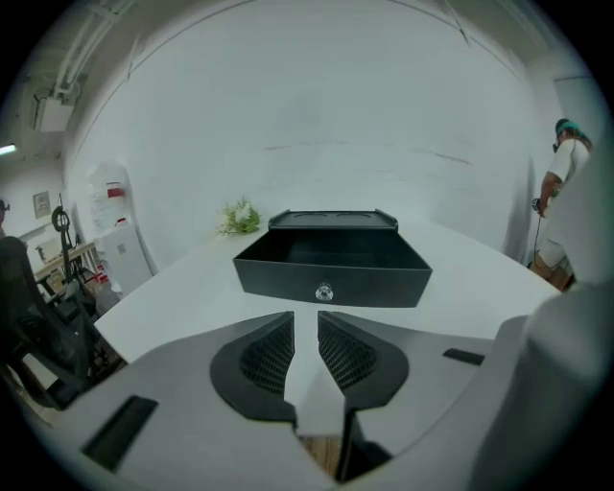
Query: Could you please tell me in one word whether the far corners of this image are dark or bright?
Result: Dark
Query: The spot at pixel <416, 267> and the spot at pixel <177, 286>: which one is nearer to the camera?
Result: the spot at pixel <416, 267>
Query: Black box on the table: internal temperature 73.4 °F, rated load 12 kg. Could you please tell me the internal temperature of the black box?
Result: The internal temperature of the black box is 73.4 °F.
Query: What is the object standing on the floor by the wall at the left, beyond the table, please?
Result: It is a white water dispenser with a large bottle on top.
Query: distance camera the round knob located at <324, 291>
Result: 0.16 meters
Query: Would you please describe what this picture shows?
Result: A fisheye view from a gripper shows an open black box with a clear knob on a white table, with some greenery beside it and a room with a person in the background.
